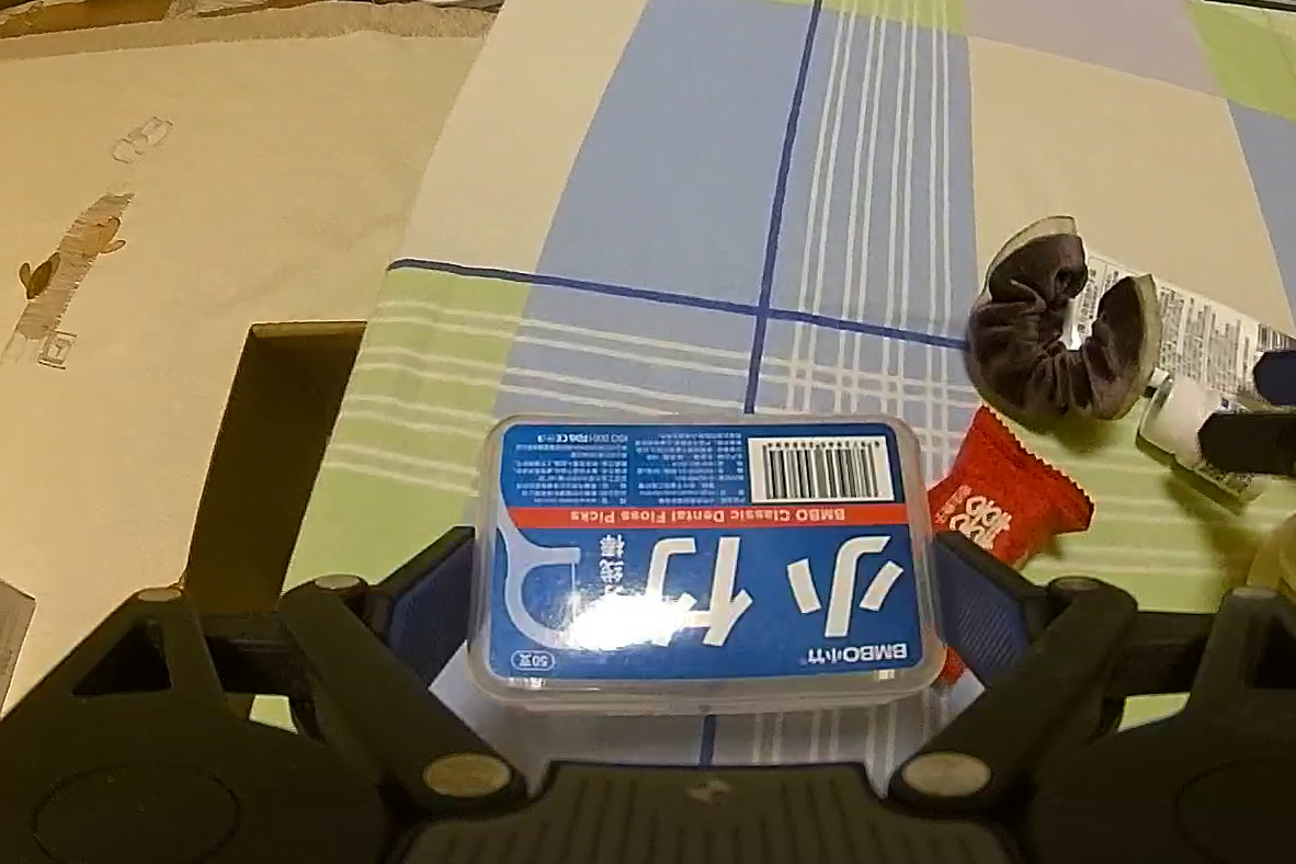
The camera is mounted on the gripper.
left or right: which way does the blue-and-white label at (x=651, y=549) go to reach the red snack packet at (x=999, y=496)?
right
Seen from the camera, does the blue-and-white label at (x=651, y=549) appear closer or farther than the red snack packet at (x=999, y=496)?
closer
